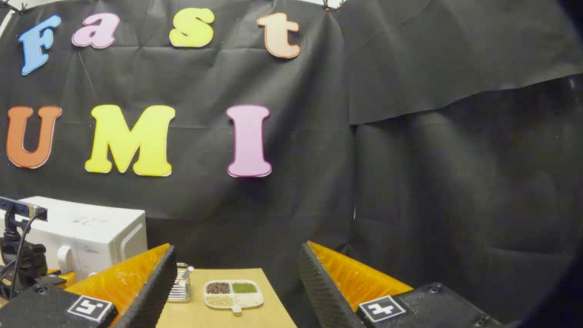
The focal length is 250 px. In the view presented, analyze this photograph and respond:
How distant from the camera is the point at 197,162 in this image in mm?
843

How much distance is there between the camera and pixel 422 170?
26.83 inches

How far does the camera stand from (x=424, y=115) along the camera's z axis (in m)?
0.67

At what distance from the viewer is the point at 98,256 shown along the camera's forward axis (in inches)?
13.11

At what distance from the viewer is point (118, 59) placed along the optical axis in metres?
0.74

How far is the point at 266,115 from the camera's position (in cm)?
91.1

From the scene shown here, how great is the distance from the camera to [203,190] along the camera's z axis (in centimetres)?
84.2

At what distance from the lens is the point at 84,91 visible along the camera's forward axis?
2.249 feet

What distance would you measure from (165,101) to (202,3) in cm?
60.4

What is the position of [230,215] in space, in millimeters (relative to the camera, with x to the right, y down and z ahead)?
(-216, 217, 868)

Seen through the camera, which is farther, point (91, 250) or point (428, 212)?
point (428, 212)

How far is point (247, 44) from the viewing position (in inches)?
36.36

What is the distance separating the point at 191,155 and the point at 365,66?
0.78m

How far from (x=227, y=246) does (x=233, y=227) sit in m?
0.09

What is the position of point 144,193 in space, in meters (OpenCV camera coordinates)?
(-0.526, 0.133, 0.776)

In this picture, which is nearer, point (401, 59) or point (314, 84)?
point (401, 59)

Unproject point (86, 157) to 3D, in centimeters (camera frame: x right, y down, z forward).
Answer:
(-76.0, -1.6, 69.0)

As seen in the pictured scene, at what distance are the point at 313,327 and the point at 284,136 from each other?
99.8cm

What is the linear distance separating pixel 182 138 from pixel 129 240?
0.49 meters

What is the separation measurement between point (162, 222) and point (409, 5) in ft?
4.19

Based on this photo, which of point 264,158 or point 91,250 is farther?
point 264,158
